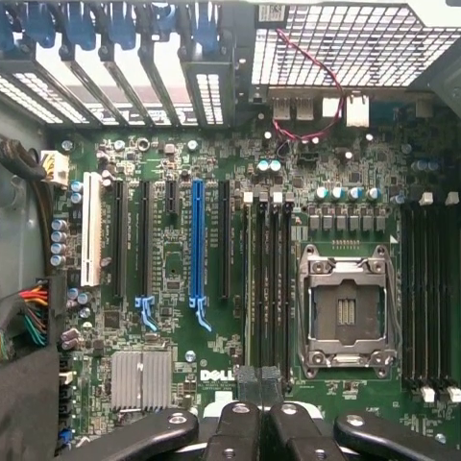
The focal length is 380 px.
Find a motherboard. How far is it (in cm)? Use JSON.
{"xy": [218, 254], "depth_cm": 29.8}
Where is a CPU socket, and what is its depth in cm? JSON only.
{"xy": [347, 312], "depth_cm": 29.5}
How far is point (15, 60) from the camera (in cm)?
19.5
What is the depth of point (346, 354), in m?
0.292
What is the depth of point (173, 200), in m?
0.293
